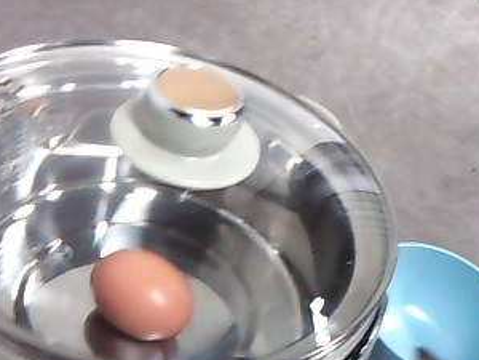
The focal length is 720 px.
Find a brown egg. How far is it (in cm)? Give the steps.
Position in the image: (141, 293)
Opposite edges: (93, 294), (190, 294)
Span in the image = 190 - 93 = 97 px
Real span ≈ 5.0 cm
Distance = focal length * real span / span in the image = 720 * 5.0 / 97 = 37.1 cm
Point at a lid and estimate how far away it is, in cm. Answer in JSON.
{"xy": [56, 157], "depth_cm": 40.4}
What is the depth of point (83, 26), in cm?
68.1
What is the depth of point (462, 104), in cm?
80.1
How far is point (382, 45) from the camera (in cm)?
84.3
